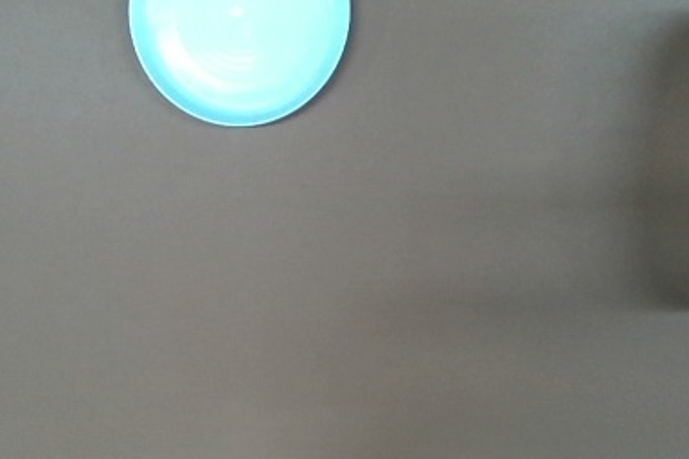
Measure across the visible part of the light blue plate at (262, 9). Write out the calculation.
Actual size ≈ 18.5 cm
Edge pixels: (130, 9), (349, 9)
Size in the image = 349 - 130 = 219 px
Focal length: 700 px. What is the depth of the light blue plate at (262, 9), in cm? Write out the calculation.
Depth = focal length * actual size / size in the image = 700 * 18.5 / 219 = 59.1 cm
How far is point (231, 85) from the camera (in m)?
0.60
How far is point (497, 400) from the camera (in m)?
0.65
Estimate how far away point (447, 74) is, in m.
0.59
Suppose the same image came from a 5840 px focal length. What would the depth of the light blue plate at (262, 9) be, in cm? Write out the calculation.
Depth = focal length * actual size / size in the image = 5840 * 18.5 / 219 = 493.3 cm
